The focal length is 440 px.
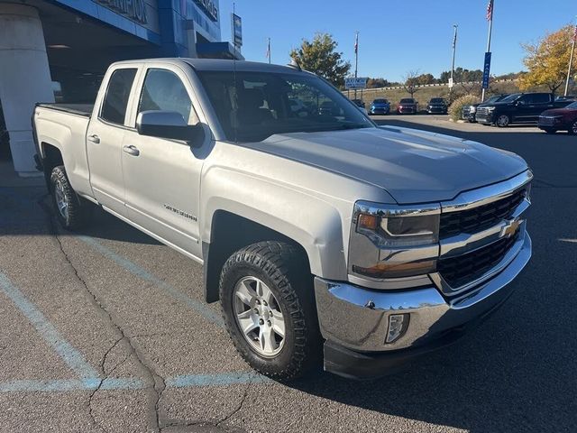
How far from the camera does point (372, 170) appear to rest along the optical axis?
242 centimetres

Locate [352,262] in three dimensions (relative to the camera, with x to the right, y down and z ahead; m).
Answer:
(0.32, 0.22, 2.18)

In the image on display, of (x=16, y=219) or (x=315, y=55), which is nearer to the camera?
(x=16, y=219)

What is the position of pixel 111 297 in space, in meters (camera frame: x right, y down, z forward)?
(-1.58, 0.72, 3.95)

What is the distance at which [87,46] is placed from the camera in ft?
59.1

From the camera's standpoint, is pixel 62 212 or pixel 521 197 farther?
pixel 62 212

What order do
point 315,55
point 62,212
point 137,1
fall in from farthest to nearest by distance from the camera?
point 315,55 → point 137,1 → point 62,212

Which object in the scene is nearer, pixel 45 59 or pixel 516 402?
pixel 516 402

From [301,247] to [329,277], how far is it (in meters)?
0.34

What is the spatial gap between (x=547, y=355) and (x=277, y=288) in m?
2.02

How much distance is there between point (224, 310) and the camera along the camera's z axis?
2.95 meters

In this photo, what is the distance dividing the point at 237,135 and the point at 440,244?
1.57m

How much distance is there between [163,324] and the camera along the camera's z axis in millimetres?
3496

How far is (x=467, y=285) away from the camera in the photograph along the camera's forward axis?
2.41 meters

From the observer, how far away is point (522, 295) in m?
3.91

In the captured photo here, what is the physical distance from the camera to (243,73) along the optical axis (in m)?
3.73

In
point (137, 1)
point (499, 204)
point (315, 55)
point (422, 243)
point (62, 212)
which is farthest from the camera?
point (315, 55)

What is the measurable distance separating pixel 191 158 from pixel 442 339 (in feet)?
6.55

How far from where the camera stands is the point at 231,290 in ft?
9.40

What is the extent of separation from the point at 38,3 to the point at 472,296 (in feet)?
33.5

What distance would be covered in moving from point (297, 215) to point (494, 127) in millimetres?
24710

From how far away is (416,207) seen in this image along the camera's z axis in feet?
7.04

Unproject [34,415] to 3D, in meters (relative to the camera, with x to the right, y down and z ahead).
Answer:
(-1.45, 1.13, 2.53)
